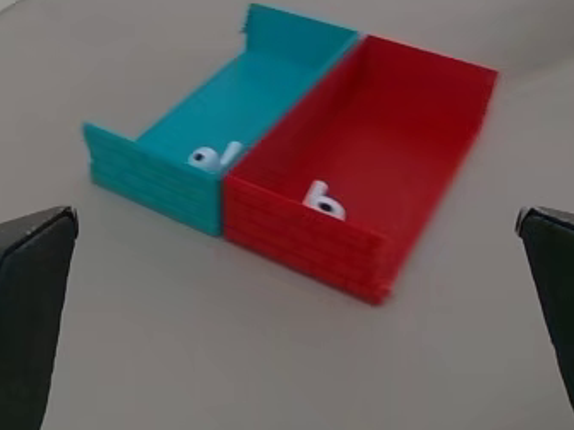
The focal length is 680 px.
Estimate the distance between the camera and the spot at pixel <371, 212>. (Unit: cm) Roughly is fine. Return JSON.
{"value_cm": 29}

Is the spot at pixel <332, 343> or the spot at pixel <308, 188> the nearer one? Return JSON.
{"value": "spot at pixel <332, 343>"}

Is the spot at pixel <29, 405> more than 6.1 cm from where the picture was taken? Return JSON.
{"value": true}

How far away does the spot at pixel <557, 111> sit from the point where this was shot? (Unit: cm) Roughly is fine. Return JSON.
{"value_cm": 36}

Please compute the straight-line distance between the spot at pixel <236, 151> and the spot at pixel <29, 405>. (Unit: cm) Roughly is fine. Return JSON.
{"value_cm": 24}

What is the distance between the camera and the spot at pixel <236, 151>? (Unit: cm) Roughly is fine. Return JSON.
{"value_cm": 32}

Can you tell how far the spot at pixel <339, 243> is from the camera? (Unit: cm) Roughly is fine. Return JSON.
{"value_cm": 25}

